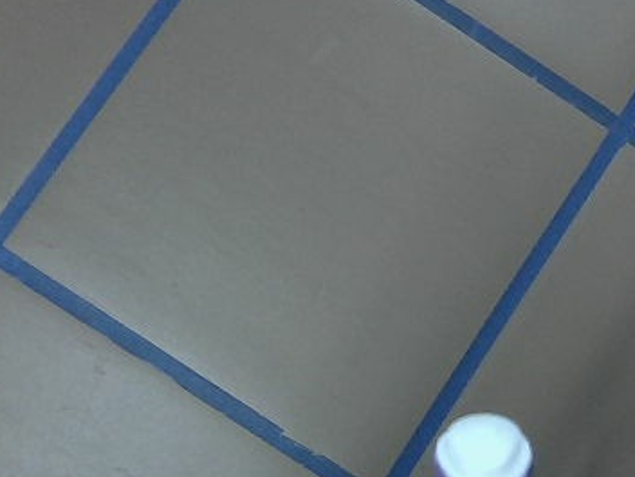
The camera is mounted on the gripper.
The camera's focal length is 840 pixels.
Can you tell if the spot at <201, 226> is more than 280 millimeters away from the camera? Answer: Yes.
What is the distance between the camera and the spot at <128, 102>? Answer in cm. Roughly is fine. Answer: 46 centimeters.
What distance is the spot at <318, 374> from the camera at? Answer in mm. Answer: 434 millimeters.
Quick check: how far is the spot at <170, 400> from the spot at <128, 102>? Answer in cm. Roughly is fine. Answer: 16 centimeters.
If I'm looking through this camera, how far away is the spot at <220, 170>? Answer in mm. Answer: 450 millimeters.
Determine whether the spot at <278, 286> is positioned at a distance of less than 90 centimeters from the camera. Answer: Yes.
